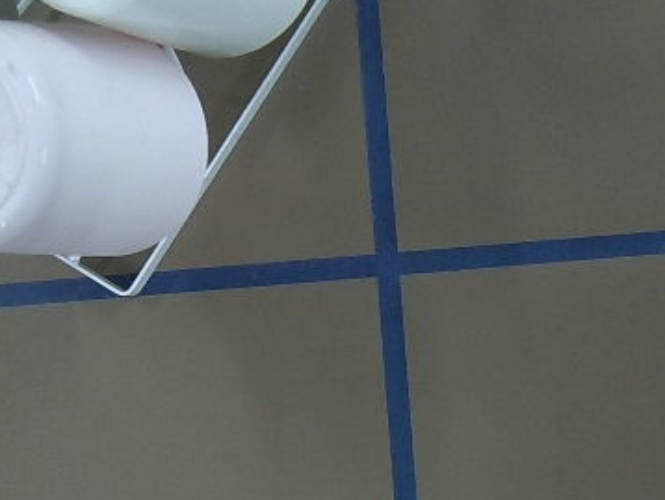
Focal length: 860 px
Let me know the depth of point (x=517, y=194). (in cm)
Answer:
38.1
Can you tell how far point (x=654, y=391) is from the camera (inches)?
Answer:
14.7
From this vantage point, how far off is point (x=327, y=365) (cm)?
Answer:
37.8
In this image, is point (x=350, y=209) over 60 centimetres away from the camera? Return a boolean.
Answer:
false
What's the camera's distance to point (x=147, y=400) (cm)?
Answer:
37.9
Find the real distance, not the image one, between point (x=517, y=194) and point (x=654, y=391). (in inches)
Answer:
4.2
